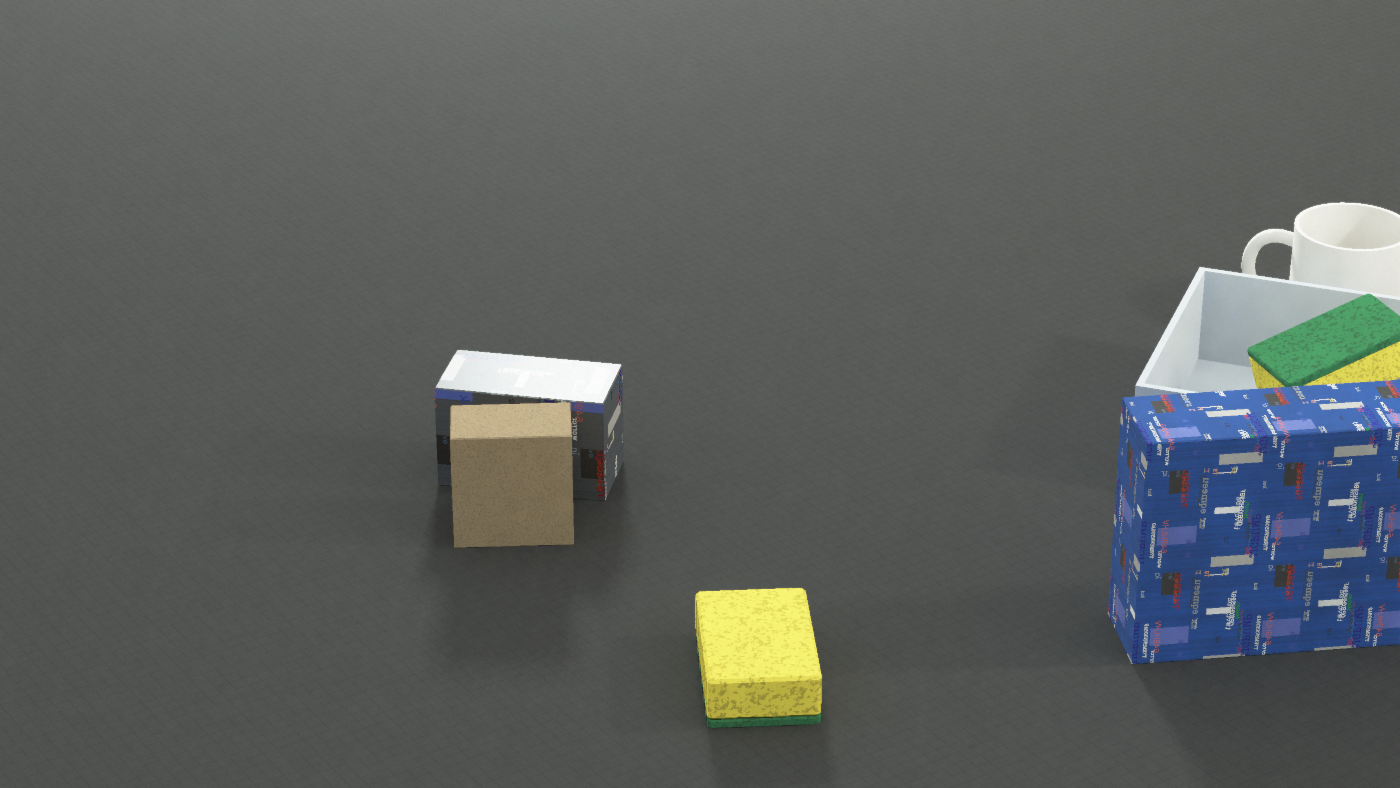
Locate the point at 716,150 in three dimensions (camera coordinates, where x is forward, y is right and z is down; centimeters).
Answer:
(276.7, 1.4, -20.6)

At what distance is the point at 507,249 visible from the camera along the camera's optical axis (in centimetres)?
259.2

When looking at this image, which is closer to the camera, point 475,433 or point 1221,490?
point 1221,490

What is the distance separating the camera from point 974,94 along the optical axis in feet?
9.439

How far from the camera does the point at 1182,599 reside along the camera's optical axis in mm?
2028

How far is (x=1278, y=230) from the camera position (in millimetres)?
2435

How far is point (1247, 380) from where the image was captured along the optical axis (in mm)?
2384

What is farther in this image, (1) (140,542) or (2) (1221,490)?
(1) (140,542)

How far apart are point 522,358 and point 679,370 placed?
0.605 ft

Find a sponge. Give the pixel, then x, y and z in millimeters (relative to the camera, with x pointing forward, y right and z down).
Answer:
[1332,348], at (2236, 432, -31)

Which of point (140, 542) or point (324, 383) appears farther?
point (324, 383)

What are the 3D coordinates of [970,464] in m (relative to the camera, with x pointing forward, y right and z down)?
(2.277, 0.188, 0.049)

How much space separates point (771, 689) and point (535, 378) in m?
0.354

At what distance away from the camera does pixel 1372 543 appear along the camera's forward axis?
6.654ft

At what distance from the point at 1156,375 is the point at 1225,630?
10.70 inches

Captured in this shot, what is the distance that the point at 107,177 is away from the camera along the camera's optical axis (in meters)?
2.718

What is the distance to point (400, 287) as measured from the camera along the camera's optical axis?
8.302 feet

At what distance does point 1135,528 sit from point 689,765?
0.314 m
